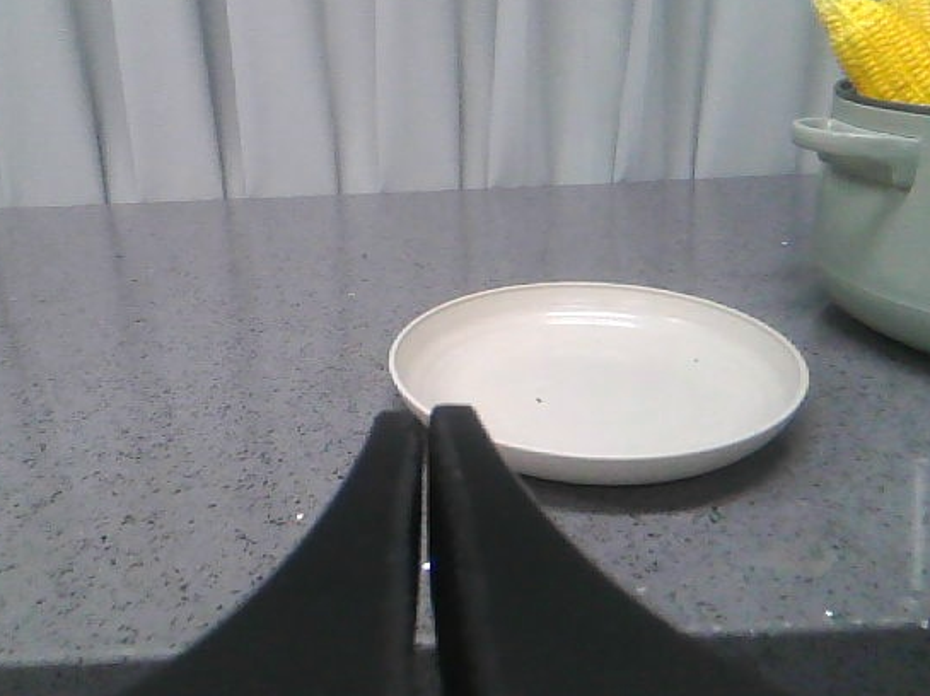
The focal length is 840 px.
**Question:** Should the hand be moved left or right to match up with the corn @ (x=903, y=33)?
**Answer:** right

**Question:** Compute the distance from the fingertips to the beige plate @ (x=598, y=377). Use cm. Number only.
**Answer:** 32.7

**Question:** Seen from my wrist camera, is the corn @ (x=903, y=33) above or below my line, and how far? Use cm. Number only. Positive means up.
**Answer:** 1.5

**Question:** Find the depth of the corn @ (x=903, y=33). Use cm. Number only.
**Answer:** 45.4

